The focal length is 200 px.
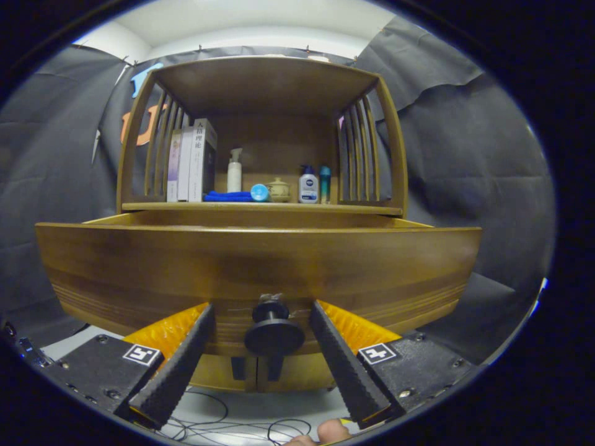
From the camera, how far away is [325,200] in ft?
2.182

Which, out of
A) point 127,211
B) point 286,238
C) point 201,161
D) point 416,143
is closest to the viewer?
point 286,238

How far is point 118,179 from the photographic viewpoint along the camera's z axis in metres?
0.238

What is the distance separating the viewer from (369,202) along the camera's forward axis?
0.473 m

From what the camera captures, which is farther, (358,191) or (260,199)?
(358,191)

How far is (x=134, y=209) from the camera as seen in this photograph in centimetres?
25.8

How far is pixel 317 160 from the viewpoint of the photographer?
658 mm

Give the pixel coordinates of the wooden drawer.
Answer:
(258, 259)

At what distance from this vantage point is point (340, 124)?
0.615 meters

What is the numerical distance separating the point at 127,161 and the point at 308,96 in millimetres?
516

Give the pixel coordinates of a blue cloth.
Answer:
(228, 199)

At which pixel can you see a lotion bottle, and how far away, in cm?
(307, 186), 62.8 cm

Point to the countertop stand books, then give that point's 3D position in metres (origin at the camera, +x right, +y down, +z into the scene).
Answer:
(193, 161), at (-0.262, -0.187, 0.440)

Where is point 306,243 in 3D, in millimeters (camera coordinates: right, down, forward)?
(6, 16, 131)

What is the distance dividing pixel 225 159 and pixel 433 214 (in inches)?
37.28

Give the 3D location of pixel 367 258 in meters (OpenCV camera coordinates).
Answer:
(0.054, 0.030, 0.142)

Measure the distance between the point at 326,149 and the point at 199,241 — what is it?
648 mm

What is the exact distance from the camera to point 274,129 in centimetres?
61.8

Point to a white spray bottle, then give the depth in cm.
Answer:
(234, 170), 56.9 cm

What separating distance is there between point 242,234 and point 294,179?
0.561m

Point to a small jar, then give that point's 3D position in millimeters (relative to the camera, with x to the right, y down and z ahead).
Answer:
[279, 190], at (-50, -108, 573)

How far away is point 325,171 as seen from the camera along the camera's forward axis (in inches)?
25.21

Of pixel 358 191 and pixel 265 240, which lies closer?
pixel 265 240
